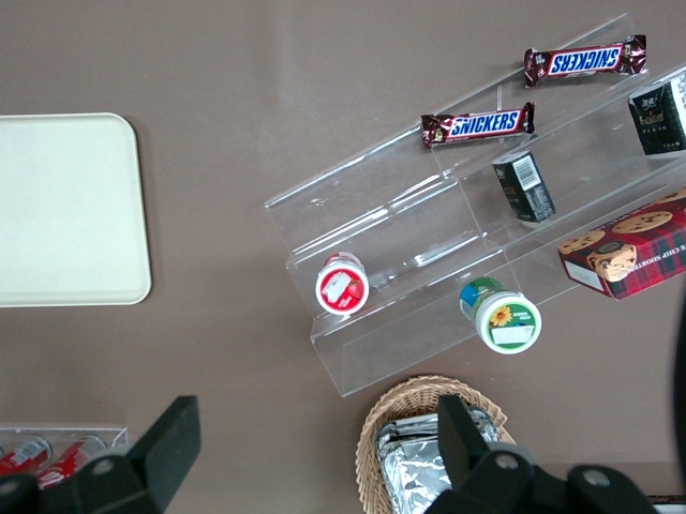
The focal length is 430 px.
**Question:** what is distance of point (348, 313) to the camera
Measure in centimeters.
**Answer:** It's about 42.5cm away.

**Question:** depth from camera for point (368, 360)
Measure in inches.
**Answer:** 20.7in.

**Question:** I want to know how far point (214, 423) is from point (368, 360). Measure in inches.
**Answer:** The distance is about 10.5in.

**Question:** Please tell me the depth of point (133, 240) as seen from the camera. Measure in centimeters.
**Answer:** It's roughly 57.6cm from the lens.

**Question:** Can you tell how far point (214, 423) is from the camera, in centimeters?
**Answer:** The depth is 62.4cm.

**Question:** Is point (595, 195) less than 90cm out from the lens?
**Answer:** yes

